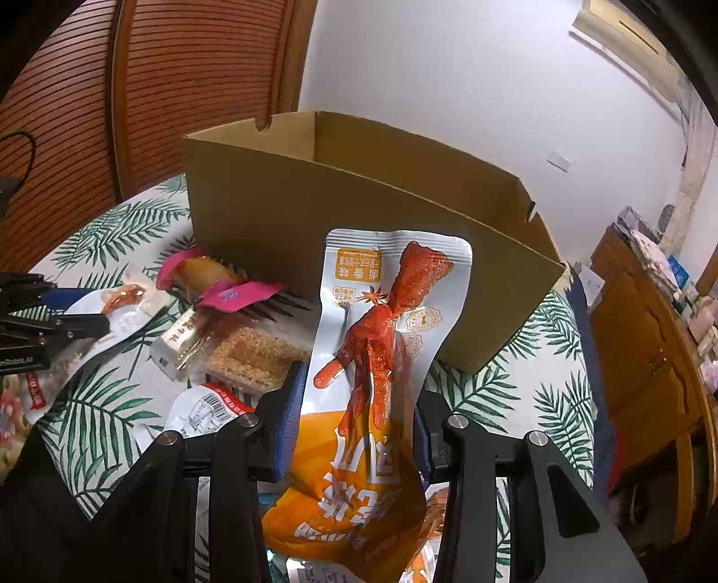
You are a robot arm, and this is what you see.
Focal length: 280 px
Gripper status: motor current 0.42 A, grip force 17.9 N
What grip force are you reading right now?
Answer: 17.9 N
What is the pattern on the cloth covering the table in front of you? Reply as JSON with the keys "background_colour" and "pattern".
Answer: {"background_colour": "white", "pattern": "green leaves"}
Say the depth of the orange-and-silver chicken-foot pouch at (382, 358). Reply in plain English.
Answer: 10.5 centimeters from the camera.
depth from camera for the open brown cardboard box at (359, 215)
Reply in plain English.
Answer: 16.2 centimeters or so.
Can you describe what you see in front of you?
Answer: My gripper is around an orange and silvery-white food pouch with a reddish piece of food pictured on it. Behind it, an open cardboard box and several other packaged items sit on a table with a leaf-print cloth, and another gripper is partly visible on the left. The room has a pale wall, brown slatted panels and a wooden cabinet on the right.
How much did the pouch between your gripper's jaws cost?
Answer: I can't tell what it cost from this photo.
